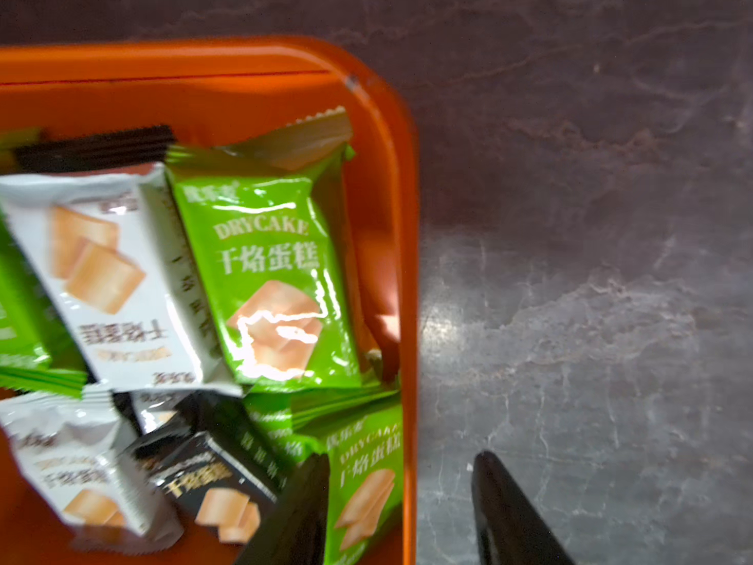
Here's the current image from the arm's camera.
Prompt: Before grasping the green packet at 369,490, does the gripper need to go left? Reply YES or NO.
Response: YES

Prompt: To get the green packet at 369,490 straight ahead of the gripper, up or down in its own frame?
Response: down

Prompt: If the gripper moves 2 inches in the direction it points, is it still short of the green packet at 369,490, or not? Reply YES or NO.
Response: NO

